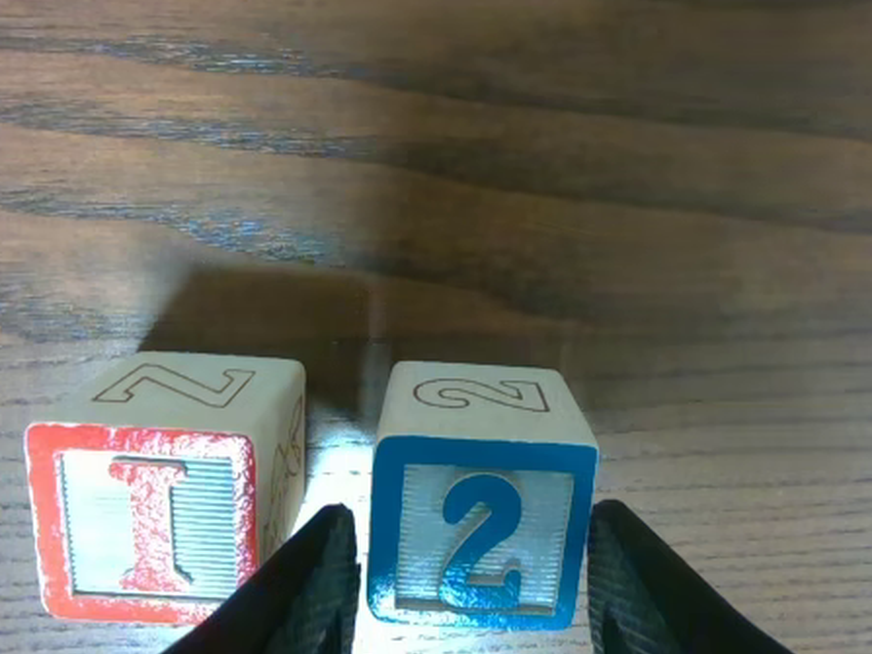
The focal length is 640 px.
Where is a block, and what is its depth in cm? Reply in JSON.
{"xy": [164, 451], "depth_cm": 8.1}
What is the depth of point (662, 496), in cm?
12.0
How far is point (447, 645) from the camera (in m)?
0.127
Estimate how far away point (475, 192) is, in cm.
10.5
